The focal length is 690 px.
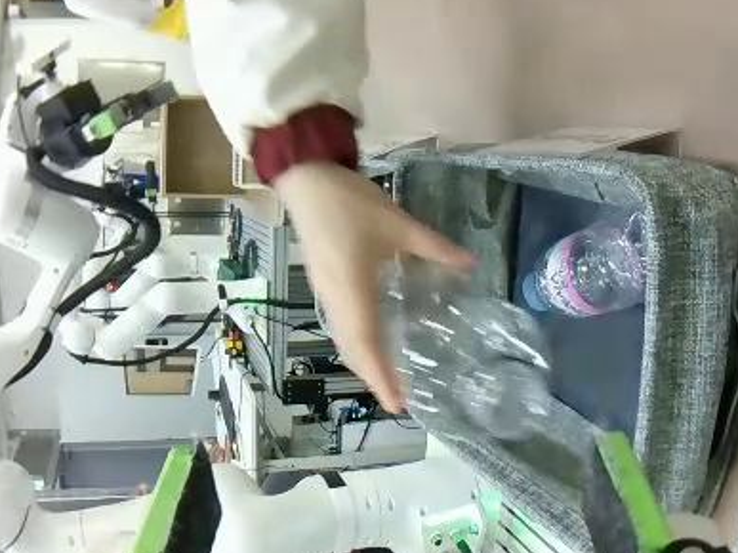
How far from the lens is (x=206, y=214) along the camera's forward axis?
5.29 meters

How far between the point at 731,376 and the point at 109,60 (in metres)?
5.79

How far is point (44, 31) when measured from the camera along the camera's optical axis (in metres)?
5.09

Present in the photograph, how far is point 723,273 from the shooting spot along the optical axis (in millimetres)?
304

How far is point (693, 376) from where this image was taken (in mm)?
311

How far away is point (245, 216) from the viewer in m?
2.66

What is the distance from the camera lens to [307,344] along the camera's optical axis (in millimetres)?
2605

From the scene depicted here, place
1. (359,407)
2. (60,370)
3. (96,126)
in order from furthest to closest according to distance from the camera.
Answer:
(60,370), (359,407), (96,126)

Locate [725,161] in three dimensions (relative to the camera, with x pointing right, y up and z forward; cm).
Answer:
(20.4, 6.6, 35.5)

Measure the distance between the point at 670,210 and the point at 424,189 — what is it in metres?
0.27

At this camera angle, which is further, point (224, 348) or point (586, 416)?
point (224, 348)

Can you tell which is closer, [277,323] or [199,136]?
[277,323]

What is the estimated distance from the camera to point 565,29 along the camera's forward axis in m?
0.49

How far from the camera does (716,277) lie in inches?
11.89

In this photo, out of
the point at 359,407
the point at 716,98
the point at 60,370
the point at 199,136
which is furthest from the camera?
the point at 60,370

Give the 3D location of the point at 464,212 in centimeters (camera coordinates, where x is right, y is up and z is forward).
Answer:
(8.0, 5.4, 57.2)

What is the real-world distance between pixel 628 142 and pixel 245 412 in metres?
2.50

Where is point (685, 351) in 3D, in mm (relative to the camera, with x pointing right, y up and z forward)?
(154, -37, 309)

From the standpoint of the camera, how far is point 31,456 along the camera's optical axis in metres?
4.78

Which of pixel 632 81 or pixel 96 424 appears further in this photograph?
pixel 96 424

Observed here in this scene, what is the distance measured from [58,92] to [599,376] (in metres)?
0.66

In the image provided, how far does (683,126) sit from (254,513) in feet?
2.30

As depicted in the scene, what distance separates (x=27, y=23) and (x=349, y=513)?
559.2cm
